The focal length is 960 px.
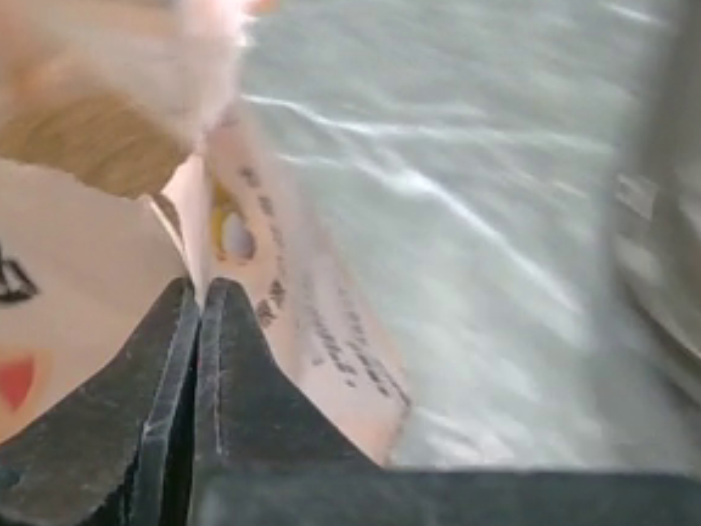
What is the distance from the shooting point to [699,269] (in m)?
0.29

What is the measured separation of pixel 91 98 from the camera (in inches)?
6.50

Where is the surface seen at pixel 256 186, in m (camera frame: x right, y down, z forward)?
(-0.016, -0.013, 0.159)

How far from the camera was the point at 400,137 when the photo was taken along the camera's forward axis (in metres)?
0.41

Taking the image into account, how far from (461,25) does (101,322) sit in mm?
322

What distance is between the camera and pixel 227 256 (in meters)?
0.15

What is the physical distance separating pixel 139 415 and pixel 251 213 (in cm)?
7.1

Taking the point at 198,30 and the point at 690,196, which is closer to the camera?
the point at 198,30

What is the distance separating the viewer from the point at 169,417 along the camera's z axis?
92mm

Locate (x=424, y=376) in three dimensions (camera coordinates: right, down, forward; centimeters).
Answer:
(2.6, 4.1, 36.0)

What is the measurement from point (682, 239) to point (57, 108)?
0.20 metres

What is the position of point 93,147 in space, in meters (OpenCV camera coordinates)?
(-0.046, -0.021, 0.167)

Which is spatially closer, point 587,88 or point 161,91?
point 161,91

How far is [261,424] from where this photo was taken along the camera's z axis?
0.295ft

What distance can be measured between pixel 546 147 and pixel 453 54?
0.209ft

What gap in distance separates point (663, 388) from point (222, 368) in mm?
279

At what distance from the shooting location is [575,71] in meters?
0.43

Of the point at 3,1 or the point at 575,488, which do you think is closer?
the point at 575,488

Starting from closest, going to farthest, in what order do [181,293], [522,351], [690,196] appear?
[181,293], [690,196], [522,351]

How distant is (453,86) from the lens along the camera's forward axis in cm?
42.6

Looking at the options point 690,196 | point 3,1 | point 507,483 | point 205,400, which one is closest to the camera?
point 507,483

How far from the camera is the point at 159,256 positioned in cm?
14.5

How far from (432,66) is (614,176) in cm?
9.4
